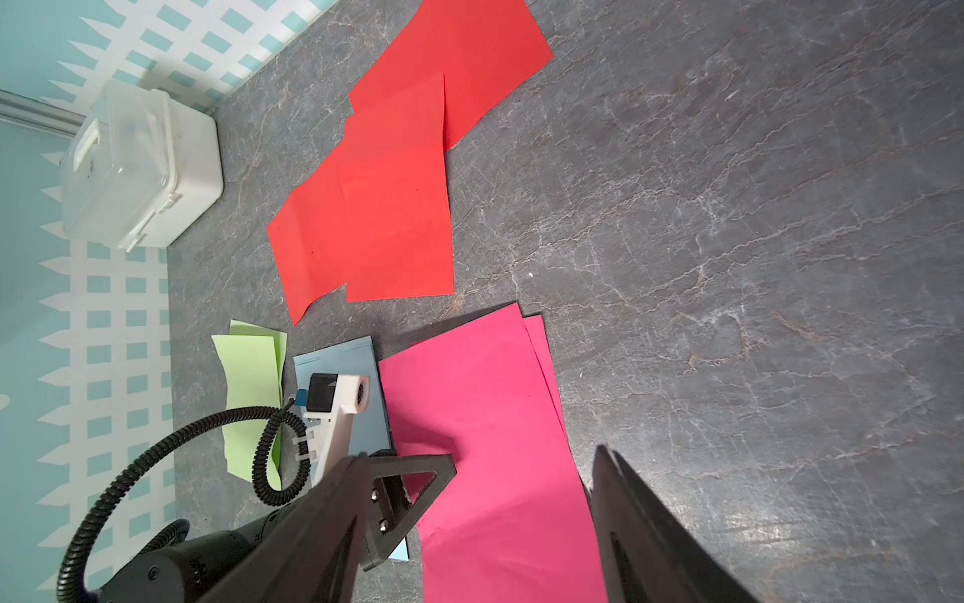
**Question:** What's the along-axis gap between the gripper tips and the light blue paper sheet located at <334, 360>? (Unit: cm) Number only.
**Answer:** 26.9

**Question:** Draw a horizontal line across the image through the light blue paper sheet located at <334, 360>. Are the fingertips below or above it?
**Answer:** below

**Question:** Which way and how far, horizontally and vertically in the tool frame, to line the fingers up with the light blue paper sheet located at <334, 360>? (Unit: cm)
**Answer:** 17.3 left; 16.5 down

